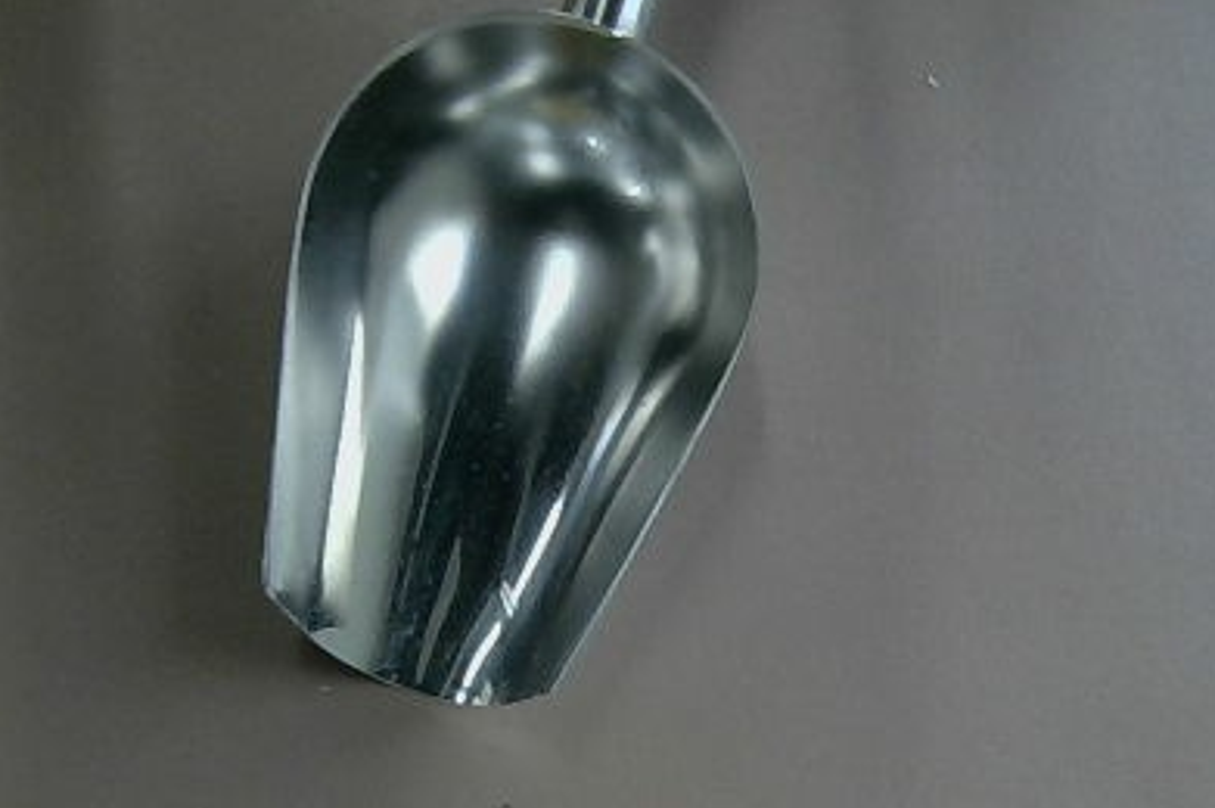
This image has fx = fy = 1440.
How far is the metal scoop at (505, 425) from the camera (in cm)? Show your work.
True size ≈ 14.6 cm
Endpoints: (475, 702), (551, 14)
Size in the image = sqrt((551 - 475)^2 + (702 - 14)^2) = 692 px
Depth = focal length * true size / size in the image = 1440 * 14.6 / 692 = 30.4 cm
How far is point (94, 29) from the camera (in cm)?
34.1
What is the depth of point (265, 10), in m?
0.34
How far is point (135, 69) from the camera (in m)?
0.34
